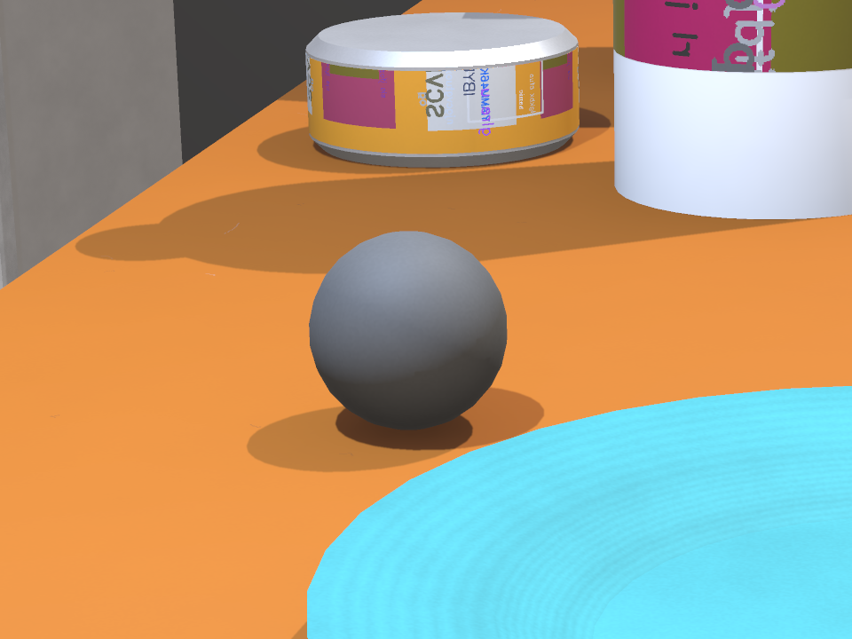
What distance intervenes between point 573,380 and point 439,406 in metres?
0.053

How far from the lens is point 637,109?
671 mm

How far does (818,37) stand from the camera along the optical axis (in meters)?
0.642

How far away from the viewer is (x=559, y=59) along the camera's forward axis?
2.420 ft

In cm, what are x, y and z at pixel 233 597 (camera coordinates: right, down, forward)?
(-3.2, 4.7, 40.8)

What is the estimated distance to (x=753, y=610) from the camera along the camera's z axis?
386mm

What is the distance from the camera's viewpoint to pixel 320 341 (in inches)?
18.85

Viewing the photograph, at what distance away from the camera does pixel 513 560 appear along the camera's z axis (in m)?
0.393

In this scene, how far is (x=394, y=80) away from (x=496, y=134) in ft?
0.113

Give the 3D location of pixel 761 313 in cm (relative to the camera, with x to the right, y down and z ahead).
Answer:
(7.8, -0.1, 56.6)

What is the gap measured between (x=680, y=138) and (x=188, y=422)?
21.0cm

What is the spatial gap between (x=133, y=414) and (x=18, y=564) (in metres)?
0.084

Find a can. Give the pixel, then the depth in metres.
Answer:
[443, 89], 0.721 metres

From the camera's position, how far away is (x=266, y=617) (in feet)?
1.311

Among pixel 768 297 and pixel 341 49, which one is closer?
pixel 768 297

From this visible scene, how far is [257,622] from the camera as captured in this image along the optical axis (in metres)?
0.397

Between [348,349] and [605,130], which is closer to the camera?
[348,349]
